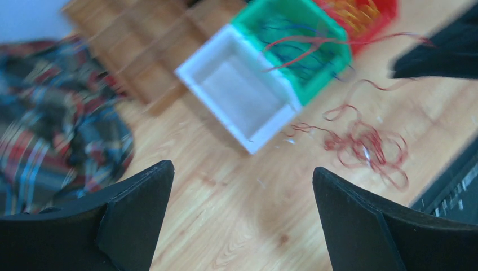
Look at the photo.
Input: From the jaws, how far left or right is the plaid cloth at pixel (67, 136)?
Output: 31.6 centimeters to the left
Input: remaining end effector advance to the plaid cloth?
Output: approx. 18.9 centimeters
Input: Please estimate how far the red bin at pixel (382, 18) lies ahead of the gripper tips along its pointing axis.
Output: approx. 35.2 centimeters
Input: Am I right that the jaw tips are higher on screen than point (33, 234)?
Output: yes
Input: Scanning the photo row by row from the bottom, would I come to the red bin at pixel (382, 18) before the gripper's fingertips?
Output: no
